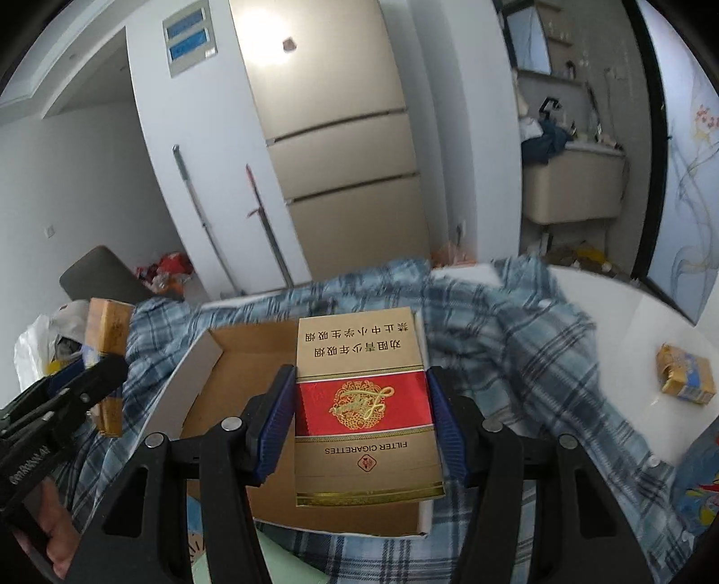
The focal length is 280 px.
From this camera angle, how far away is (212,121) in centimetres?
113.4

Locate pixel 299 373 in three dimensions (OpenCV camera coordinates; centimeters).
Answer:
(-2.6, 3.1, 11.4)

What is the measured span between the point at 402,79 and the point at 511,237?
99.6cm

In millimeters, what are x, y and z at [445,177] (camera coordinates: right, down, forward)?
(482, -678, 1372)

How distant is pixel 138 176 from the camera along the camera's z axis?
216.2cm

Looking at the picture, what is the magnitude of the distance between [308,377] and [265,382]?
0.17 metres

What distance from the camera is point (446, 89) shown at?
0.94 meters

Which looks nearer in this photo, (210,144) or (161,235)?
(210,144)

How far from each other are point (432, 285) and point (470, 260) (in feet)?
3.75

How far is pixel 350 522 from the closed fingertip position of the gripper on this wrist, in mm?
108

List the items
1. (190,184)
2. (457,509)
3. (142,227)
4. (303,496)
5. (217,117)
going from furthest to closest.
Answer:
(142,227) → (190,184) → (217,117) → (457,509) → (303,496)

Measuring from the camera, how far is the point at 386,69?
69.4cm

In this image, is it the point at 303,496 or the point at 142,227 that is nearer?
the point at 303,496

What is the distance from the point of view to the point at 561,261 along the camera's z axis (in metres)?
1.47

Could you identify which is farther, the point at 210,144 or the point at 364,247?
the point at 210,144

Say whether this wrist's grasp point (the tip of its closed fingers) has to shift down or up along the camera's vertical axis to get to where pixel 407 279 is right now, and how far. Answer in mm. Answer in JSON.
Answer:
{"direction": "up", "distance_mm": 63}

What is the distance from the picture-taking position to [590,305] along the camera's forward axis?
0.792 ft

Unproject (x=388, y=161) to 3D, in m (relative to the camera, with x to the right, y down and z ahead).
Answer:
(0.105, -0.497, 0.897)

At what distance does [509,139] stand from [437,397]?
121.3 centimetres

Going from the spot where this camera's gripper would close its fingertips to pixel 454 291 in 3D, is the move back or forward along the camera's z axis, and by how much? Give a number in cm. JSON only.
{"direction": "forward", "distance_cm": 14.1}

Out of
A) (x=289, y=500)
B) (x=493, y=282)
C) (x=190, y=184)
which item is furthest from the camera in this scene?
(x=190, y=184)

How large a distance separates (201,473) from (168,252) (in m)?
3.55

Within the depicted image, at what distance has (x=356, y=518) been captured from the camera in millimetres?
137

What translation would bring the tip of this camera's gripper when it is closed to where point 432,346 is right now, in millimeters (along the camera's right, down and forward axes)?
(68, 8, 123)

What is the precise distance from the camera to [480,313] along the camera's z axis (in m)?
0.24

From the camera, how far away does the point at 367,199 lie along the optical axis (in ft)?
3.22

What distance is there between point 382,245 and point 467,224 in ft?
1.61
